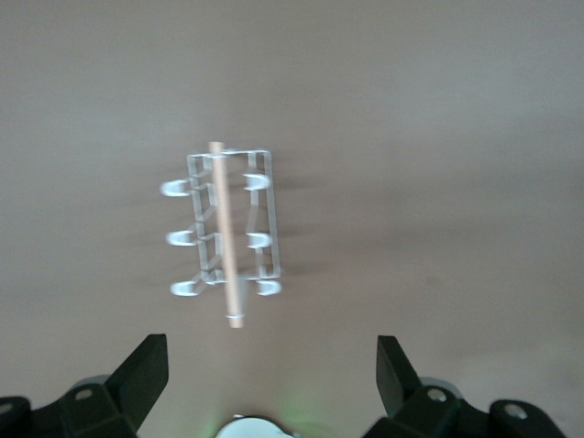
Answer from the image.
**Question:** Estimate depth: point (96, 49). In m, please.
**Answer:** around 0.569 metres

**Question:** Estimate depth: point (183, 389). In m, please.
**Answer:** around 0.690 metres

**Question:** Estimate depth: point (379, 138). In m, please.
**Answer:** around 0.630 metres

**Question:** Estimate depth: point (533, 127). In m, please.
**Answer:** around 0.648 metres

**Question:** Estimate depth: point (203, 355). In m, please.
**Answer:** around 0.680 metres

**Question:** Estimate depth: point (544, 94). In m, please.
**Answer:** around 0.638 metres

